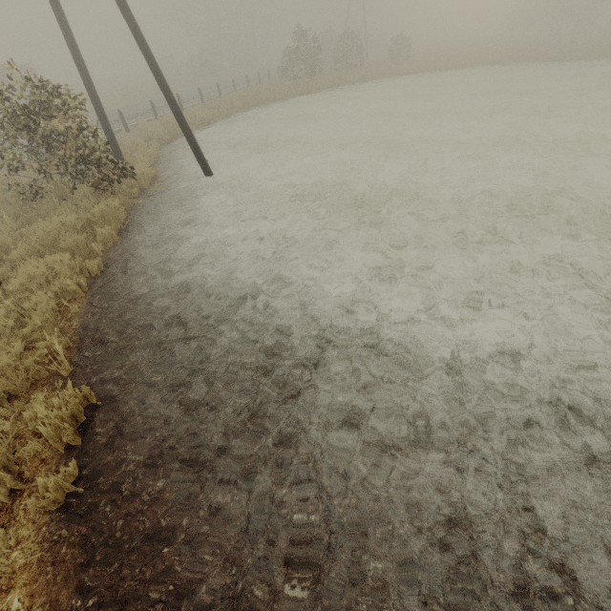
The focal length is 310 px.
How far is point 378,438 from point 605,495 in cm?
194

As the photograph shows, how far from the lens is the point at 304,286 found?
5262mm

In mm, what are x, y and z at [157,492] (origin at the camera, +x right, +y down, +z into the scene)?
(-1411, 1774, 2904)

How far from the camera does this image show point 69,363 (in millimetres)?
4242

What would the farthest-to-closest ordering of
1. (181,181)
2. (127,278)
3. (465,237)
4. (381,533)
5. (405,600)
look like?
(181,181), (465,237), (127,278), (381,533), (405,600)

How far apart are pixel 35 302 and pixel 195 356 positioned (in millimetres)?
3193

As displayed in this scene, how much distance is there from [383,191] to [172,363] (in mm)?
6925

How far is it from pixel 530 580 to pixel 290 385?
8.50ft

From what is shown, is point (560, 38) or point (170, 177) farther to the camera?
point (560, 38)

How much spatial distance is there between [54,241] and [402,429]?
7.36 meters

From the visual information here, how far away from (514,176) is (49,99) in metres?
12.0

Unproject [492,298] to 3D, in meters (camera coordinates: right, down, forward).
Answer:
(2.89, -0.11, 4.72)

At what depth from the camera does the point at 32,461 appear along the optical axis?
3.21 m

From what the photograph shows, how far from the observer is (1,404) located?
377 cm

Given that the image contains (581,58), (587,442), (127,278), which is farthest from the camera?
(581,58)

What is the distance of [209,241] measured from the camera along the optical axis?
22.2 feet

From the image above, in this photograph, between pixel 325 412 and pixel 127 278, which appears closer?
pixel 325 412

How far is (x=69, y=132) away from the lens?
7.80 m

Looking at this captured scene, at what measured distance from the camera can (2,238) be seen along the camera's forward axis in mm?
6613

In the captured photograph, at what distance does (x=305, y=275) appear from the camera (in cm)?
552

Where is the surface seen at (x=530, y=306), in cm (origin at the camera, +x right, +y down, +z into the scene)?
(333, 2, 453)

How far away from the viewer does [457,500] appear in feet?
8.83

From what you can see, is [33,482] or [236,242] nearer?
[33,482]
